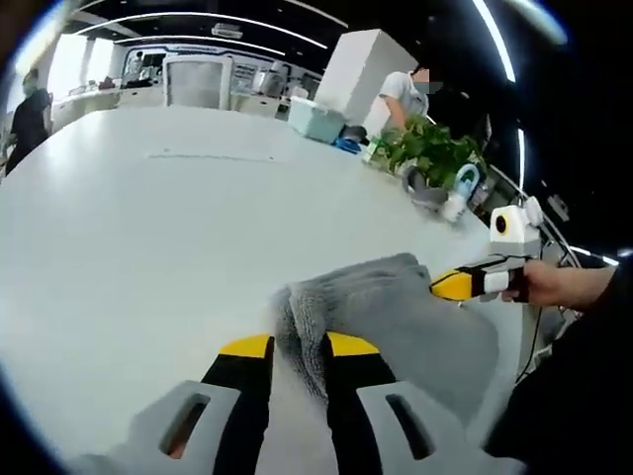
Query: Range to the plant at (430, 148) in cm? Write numbers in words.
Result: fifty-two centimetres
Query: Next: point (160, 389) or the white table at (148, 228), which is closer to the camera?
Result: point (160, 389)
Query: Please report the distance between the lens and point (348, 306). Report lengths in cm. Write numbers in words.
Result: fourteen centimetres
Query: What's the camera's distance to point (235, 279) in cm? Write numbers in words.
Result: sixteen centimetres
